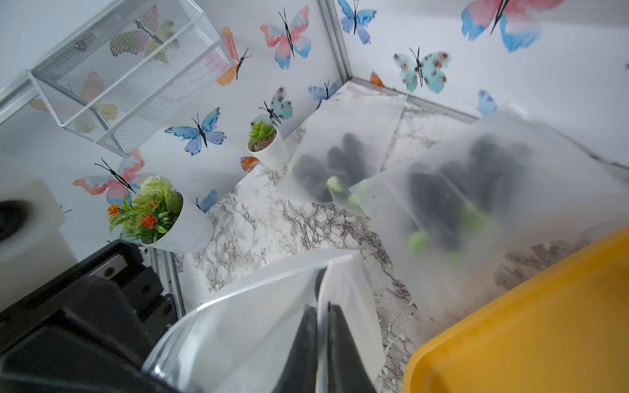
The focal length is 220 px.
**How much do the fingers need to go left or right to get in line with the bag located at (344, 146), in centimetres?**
Right: 5.9 centimetres

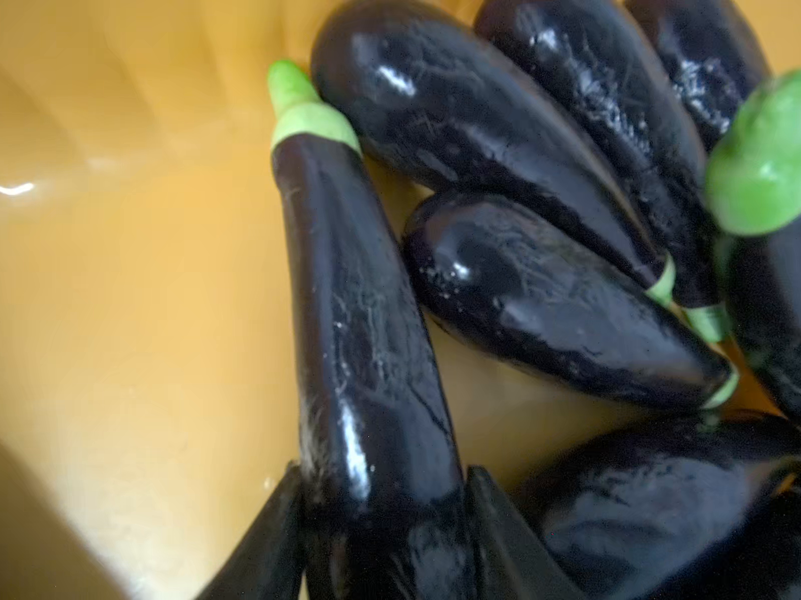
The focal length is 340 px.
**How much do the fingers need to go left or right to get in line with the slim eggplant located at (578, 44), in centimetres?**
Right: 5.8 centimetres

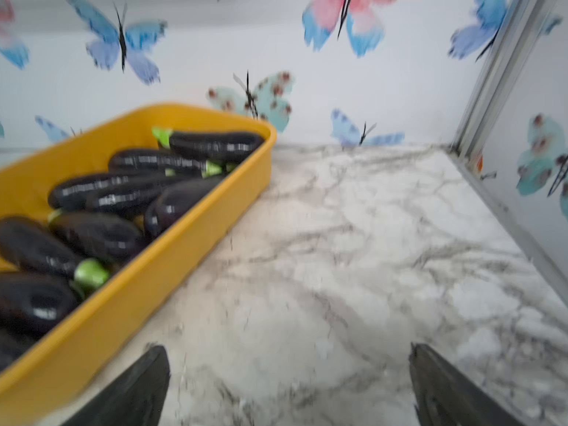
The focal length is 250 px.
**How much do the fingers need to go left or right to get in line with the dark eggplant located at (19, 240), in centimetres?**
Left: 25.3 centimetres

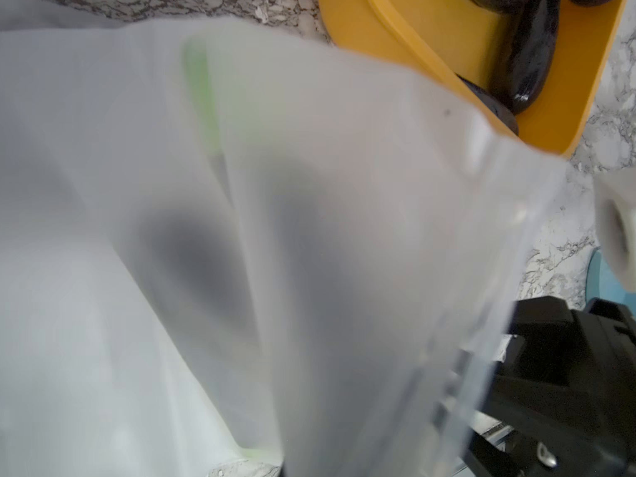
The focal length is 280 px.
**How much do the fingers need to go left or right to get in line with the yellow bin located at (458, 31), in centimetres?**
Right: 13.1 centimetres

